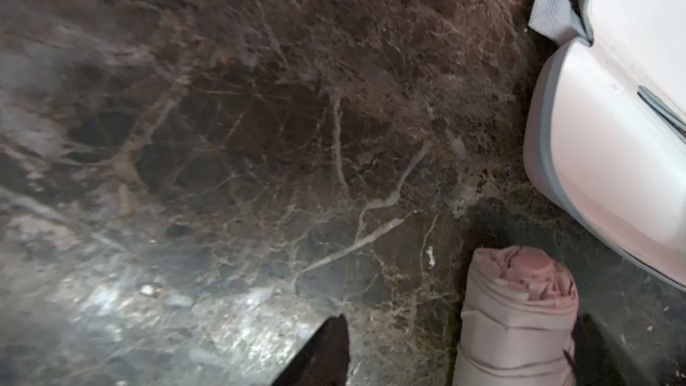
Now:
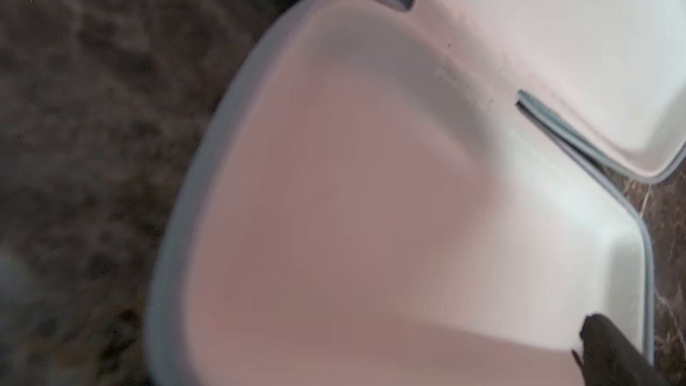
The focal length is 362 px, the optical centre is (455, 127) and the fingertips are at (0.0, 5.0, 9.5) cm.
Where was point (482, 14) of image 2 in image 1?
[621, 44]
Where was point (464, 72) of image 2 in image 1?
[613, 75]
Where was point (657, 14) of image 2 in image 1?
out of view
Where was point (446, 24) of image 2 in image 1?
[605, 50]
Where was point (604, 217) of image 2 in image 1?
out of view
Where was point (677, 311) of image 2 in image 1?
out of view
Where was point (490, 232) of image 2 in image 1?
[621, 163]
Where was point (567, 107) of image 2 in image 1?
[666, 96]
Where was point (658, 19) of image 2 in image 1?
out of view
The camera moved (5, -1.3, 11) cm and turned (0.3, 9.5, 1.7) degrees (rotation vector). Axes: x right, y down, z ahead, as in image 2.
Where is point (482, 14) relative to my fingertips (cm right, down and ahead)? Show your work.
Same point in image 1: (621, 44)
Lens distortion: small
With the camera's turn undone = (621, 44) rotated by (-0.3, -9.5, -1.7) degrees = (550, 47)
Parallax in x = 550 - 482 = 68 px
Pixels from centre = 550 - 455 = 95 px
Depth = (focal length * move right - pixels from centre * move ahead) / parallax = (362 * 5 - 95 * 11) / 68 = (1810 - 1045) / 68 = 765 / 68 = 11.2 cm
Right of the camera: about 0.8 cm
Down from the camera: about -3.3 cm
From the fingertips = (right, down, depth) - fingertips = (0.8, -3.3, 11.2) - (0.0, 5.0, 9.5) = (0.8, -8.3, 1.7) cm
If I closed now, would that point be between the fingertips? no
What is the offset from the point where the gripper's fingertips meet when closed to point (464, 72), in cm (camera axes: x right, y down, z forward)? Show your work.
Same point in image 1: (613, 75)
Lens distortion: small
With the camera's turn undone = (613, 75) rotated by (-0.3, -9.5, -1.7) degrees = (544, 76)
Parallax in x = 544 - 464 = 80 px
Pixels from centre = 544 - 455 = 89 px
Depth = (focal length * move right - pixels from centre * move ahead) / parallax = (362 * 5 - 89 * 11) / 80 = (1810 - 979) / 80 = 831 / 80 = 10.4 cm
Right of the camera = (x - centre x) * depth / focal length = (464 - 455) * 10.4 / 362 = 0.3 cm
Down from the camera = (y - centre y) * depth / focal length = (72 - 127) * 10.4 / 362 = -1.6 cm
From the fingertips = (right, down, depth) - fingertips = (0.3, -1.6, 10.4) - (0.0, 5.0, 9.5) = (0.3, -6.6, 0.9) cm
If I closed now, would that point be between the fingertips? no
